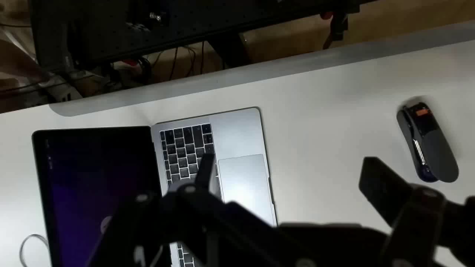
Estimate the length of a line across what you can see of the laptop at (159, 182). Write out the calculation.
True span ≈ 34.0 cm
Endpoints: (42, 201), (267, 166)
Span in the image = sqrt((267 - 42)^2 + (201 - 166)^2) = 228 px
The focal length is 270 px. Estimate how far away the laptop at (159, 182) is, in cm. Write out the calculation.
Distance from the camera = focal length * true span / span in the image = 270 * 34.0 / 228 = 40.3 cm
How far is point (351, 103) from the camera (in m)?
0.477
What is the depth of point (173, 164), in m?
0.526
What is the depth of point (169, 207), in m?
0.111
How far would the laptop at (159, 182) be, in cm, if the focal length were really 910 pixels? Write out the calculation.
Distance from the camera = focal length * true span / span in the image = 910 * 34.0 / 228 = 135.7 cm
